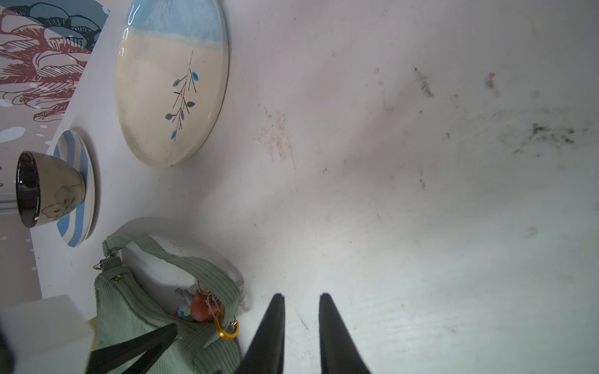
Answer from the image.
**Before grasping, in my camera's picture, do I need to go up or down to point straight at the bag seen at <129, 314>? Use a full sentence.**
The gripper, to aim squarely at the bag seen at <129, 314>, must move in the image down.

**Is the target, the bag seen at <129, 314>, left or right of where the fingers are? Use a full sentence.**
To reach the bag seen at <129, 314>, the hand has to go left.

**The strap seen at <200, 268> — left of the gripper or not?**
yes

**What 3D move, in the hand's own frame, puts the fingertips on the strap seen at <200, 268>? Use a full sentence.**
Using the gripper's own axes, the move from the fingertips to the strap seen at <200, 268> is 100 mm to the left, 74 mm down and 88 mm forward.

